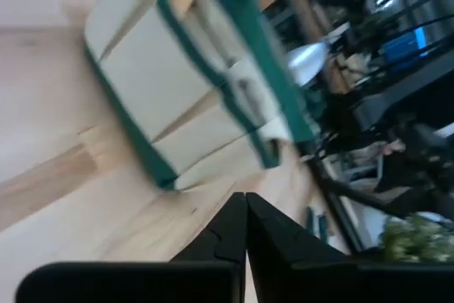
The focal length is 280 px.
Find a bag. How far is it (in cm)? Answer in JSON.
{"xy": [207, 102], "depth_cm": 22.3}
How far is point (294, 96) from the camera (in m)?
0.222
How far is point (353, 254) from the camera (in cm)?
66.1
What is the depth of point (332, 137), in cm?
64.7
